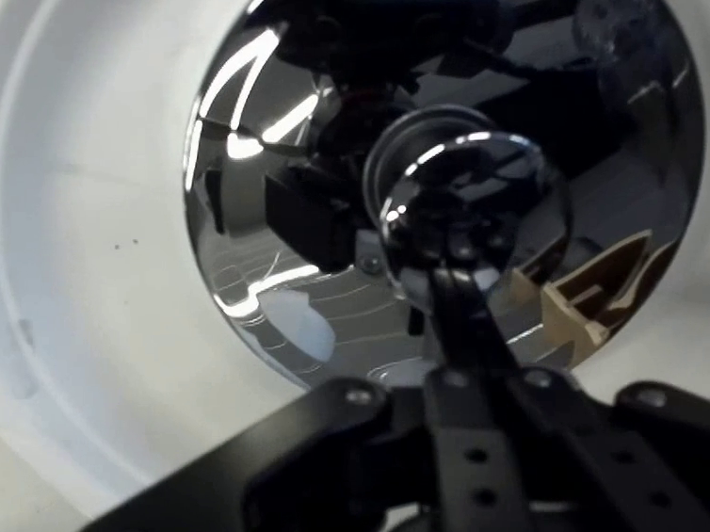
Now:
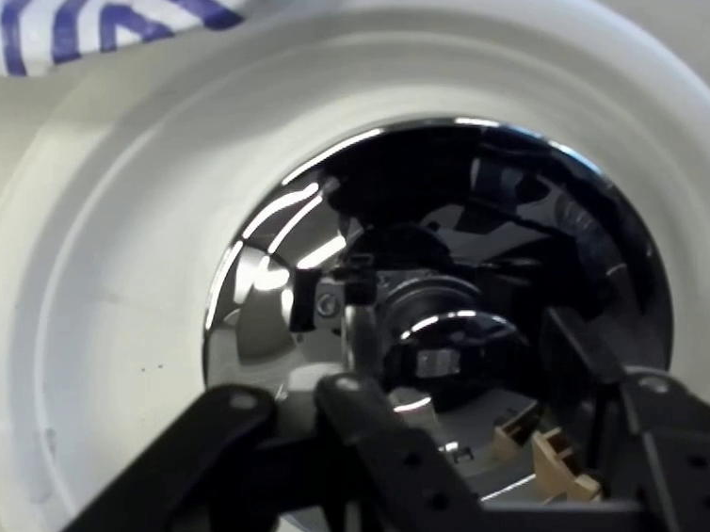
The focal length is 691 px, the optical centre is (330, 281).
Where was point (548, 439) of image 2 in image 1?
[559, 287]
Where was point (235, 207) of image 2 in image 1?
[200, 48]
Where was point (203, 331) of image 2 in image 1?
[185, 196]
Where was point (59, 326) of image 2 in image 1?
[14, 205]
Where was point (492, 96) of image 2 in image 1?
out of view
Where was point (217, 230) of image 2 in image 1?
[184, 76]
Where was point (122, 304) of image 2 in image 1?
[83, 175]
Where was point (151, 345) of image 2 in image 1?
[121, 219]
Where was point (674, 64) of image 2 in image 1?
out of view
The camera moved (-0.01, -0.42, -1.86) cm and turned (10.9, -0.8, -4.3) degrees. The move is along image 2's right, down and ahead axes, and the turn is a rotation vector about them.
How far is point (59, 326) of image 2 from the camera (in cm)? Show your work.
Same point in image 1: (14, 205)
Lens distortion: small
Without the rotation = (14, 205) rotated by (-10.9, 0.8, 4.3) degrees = (29, 314)
Shift in x = 29 - 59 = -30 px
Pixels from centre = 29 - 330 = -301 px
Depth = (focal length * move right - pixels from centre * move ahead) / shift = (691 * (-0.01) - (-301) * (-1.86)) / (-30) = (-6.91 - 559.86) / (-30) = -566.77 / (-30) = 18.9 cm
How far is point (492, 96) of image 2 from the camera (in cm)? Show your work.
Same point in image 1: out of view, so can't triangulate
Depth: about 17.6 cm
